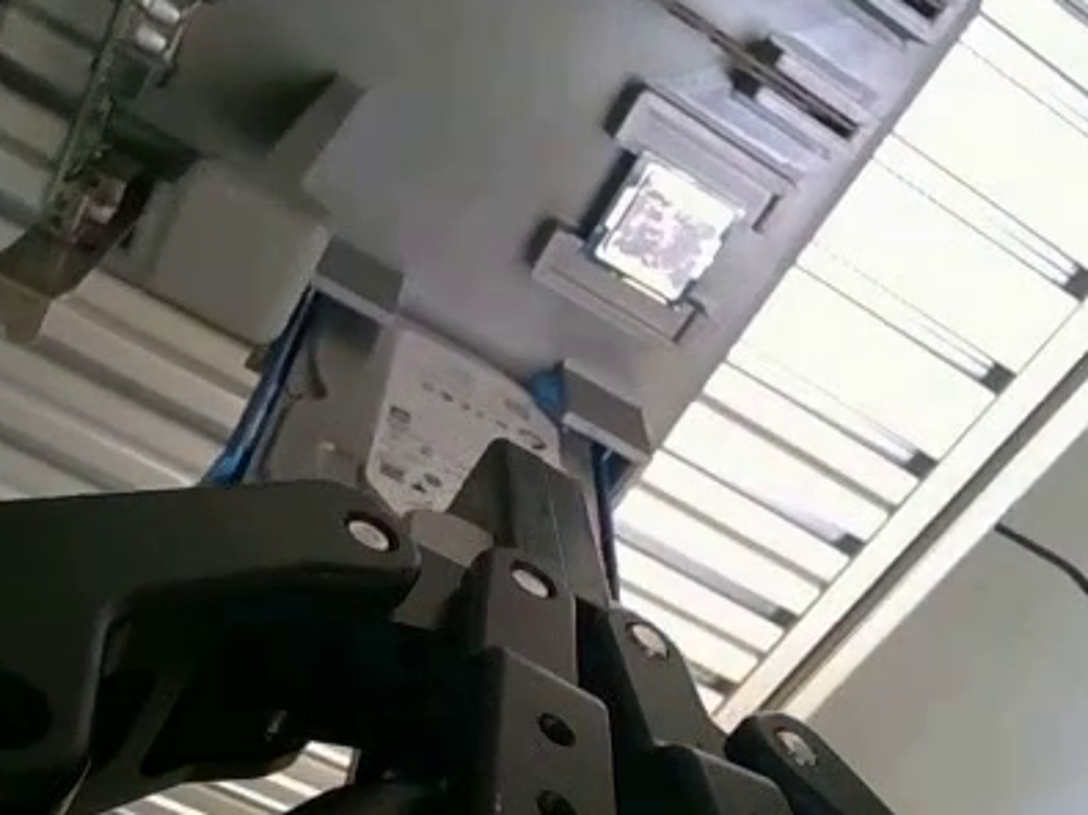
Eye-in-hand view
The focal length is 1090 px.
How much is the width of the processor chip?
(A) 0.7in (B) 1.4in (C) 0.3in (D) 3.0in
(B)
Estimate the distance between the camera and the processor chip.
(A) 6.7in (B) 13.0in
(B)
